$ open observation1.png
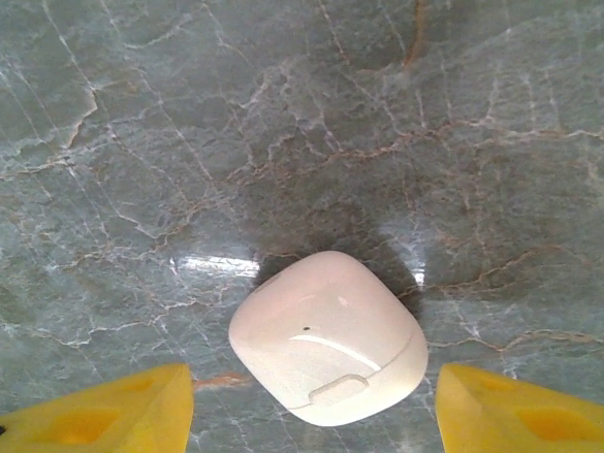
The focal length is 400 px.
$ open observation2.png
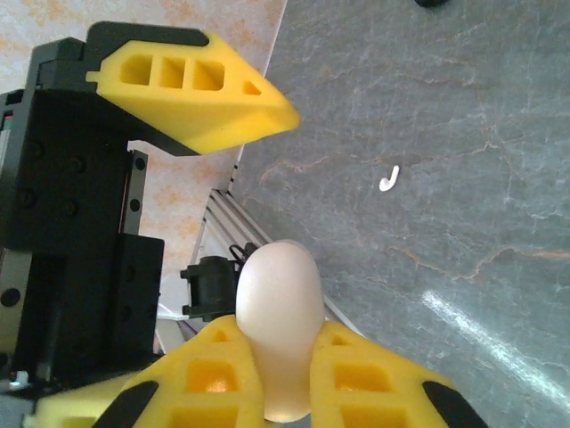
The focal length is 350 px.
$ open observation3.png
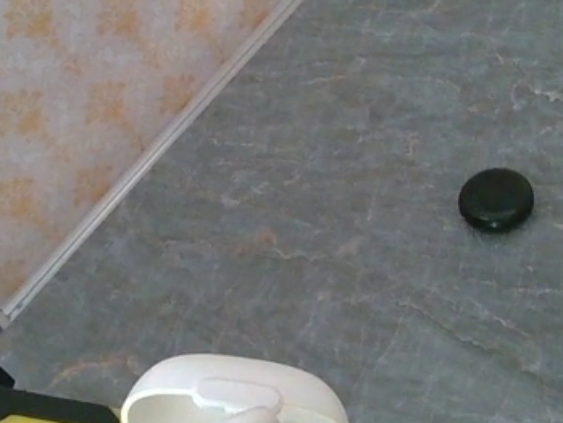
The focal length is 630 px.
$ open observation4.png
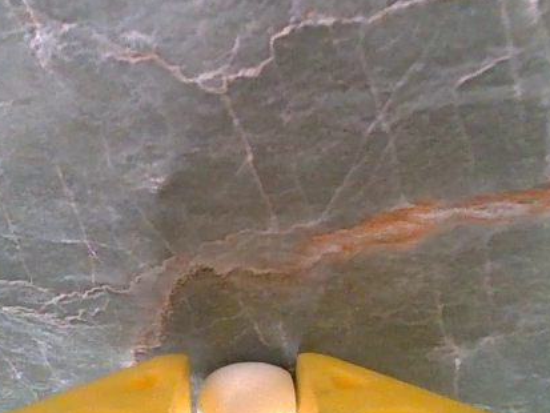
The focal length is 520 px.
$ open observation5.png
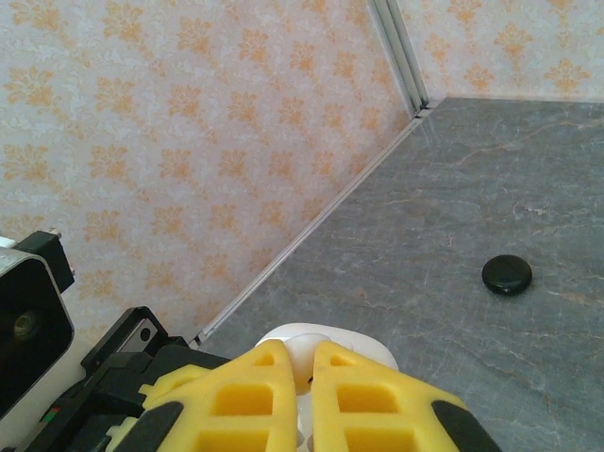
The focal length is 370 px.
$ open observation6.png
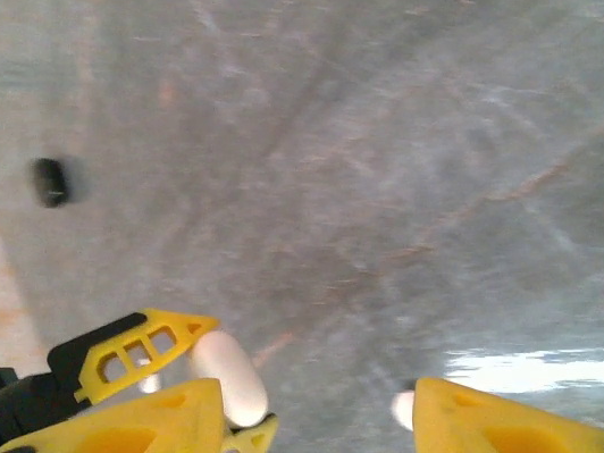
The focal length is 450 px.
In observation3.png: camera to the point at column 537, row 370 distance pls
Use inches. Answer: About 15.4in.
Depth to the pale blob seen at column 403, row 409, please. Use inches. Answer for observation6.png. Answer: About 8.0in.
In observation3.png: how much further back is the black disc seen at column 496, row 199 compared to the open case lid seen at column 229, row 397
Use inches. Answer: About 12.9in.
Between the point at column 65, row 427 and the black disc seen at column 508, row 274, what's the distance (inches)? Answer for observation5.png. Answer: About 16.1in.
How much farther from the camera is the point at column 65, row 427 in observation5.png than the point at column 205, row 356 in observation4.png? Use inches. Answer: 0.9in.
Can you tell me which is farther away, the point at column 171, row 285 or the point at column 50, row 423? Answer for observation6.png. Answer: The point at column 171, row 285.
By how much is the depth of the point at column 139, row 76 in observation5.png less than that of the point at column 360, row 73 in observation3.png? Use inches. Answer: 3.1in.
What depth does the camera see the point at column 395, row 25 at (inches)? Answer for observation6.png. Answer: About 6.6in.
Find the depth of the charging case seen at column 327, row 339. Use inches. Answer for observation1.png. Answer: About 3.7in.
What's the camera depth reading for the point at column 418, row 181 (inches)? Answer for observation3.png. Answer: About 19.7in.
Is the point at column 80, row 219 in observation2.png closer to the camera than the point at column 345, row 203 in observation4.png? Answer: No.
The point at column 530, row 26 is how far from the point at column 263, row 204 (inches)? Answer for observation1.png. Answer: About 2.8in.
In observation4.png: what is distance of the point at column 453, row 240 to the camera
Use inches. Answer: About 3.0in.
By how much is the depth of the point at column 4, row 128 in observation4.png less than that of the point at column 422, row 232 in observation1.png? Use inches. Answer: 0.8in.
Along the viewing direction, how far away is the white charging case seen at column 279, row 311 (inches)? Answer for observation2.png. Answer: About 3.1in.
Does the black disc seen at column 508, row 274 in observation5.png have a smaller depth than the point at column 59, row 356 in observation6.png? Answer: No.
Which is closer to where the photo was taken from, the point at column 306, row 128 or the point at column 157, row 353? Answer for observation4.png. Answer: The point at column 306, row 128.
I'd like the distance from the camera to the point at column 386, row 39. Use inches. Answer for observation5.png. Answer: About 27.9in.
